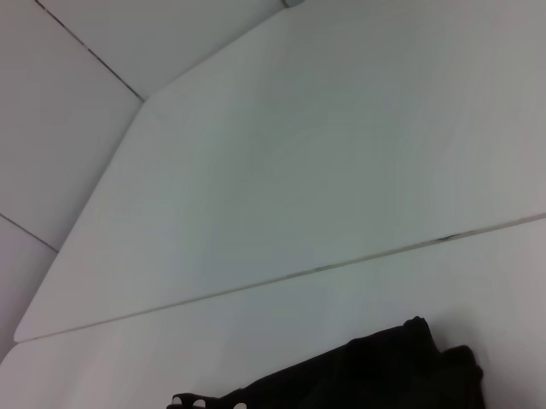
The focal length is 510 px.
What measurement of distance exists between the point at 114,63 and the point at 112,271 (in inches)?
21.01

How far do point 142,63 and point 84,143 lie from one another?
0.200 m

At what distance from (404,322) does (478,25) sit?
1.035 ft

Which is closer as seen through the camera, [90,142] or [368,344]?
[368,344]

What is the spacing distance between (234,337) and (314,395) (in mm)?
125

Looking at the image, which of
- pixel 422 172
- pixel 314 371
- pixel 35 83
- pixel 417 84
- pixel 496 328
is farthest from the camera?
pixel 35 83

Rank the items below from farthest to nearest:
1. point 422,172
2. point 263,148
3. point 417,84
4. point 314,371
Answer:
1. point 263,148
2. point 417,84
3. point 422,172
4. point 314,371

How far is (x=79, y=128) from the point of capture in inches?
39.47

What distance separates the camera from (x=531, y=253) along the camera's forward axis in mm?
319

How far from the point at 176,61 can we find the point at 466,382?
2.913 feet

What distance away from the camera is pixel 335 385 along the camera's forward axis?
33.2 cm

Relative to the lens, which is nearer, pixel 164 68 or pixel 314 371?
pixel 314 371

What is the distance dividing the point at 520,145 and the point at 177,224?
0.419m

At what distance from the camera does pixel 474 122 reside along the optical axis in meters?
0.422

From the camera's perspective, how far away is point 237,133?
710mm

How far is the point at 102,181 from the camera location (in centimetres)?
96.8

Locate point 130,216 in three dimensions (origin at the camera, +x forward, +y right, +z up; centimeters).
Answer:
(78.1, -22.2, -1.5)

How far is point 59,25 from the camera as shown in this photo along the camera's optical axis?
3.285 feet

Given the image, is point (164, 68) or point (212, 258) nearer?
point (212, 258)

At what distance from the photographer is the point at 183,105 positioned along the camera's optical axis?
93.6 centimetres

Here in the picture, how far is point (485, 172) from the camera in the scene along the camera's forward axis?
1.256 ft

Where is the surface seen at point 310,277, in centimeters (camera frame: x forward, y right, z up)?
(43.5, 2.7, -6.0)

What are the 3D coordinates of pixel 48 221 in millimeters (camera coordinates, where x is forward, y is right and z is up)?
(921, -406, -28)
